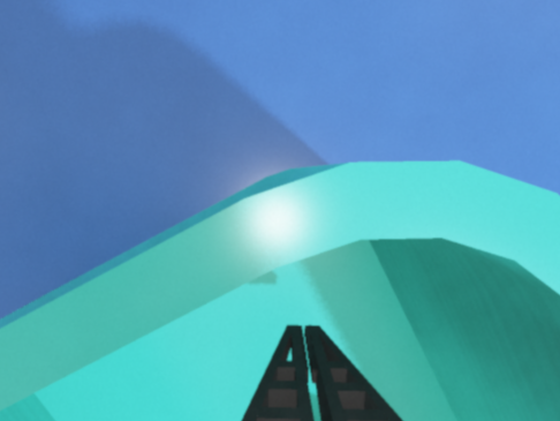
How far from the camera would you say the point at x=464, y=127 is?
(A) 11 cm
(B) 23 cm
A
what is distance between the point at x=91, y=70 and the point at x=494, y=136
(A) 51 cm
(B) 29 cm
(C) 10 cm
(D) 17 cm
D
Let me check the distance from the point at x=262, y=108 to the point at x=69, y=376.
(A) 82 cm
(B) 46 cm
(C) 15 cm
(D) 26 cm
C
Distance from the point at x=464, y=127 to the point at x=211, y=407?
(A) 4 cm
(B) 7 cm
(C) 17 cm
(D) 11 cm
C
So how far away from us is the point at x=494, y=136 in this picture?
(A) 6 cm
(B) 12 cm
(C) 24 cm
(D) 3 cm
B
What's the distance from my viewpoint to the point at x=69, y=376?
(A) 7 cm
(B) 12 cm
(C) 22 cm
B
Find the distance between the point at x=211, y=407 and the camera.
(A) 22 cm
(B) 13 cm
B
